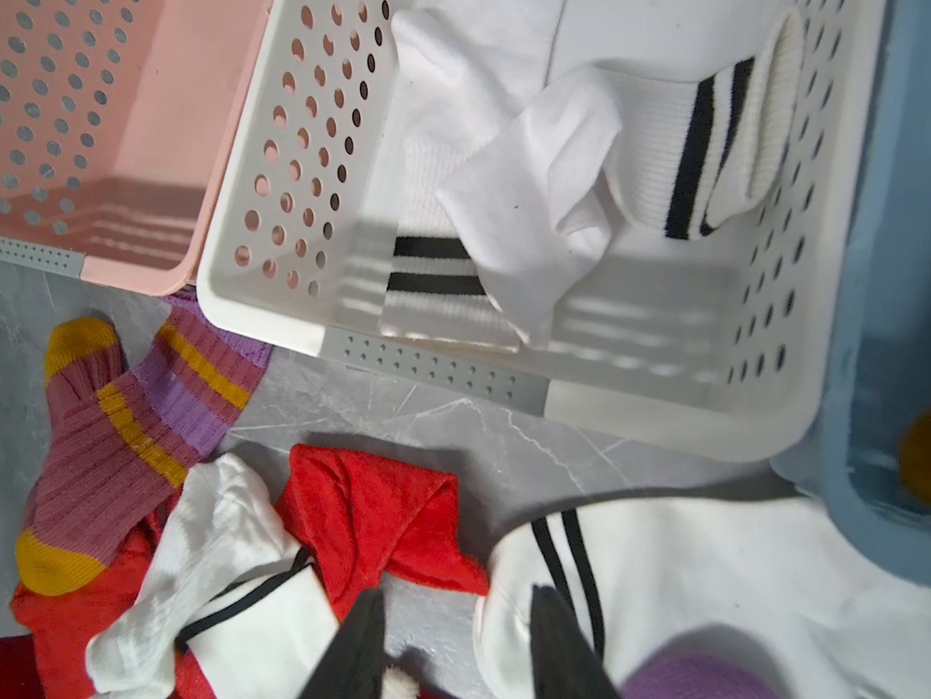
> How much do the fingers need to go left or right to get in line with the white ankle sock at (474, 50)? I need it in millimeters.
Right 14 millimeters
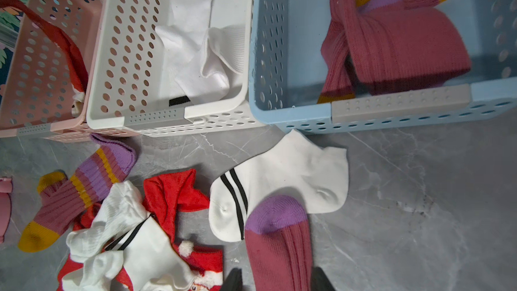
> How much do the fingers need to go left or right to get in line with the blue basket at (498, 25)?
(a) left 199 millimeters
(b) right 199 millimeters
b
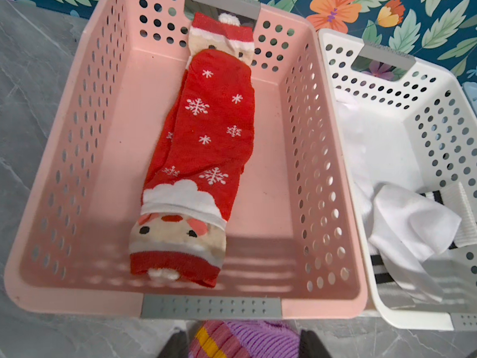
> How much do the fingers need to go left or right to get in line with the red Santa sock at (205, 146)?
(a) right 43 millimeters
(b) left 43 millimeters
b
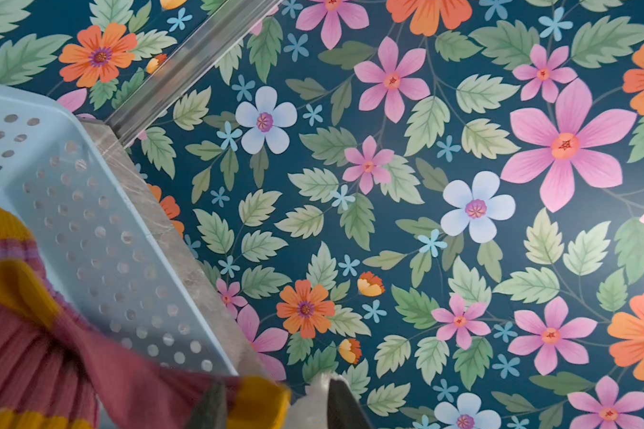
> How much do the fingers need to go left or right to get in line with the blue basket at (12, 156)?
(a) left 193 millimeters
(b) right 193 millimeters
a
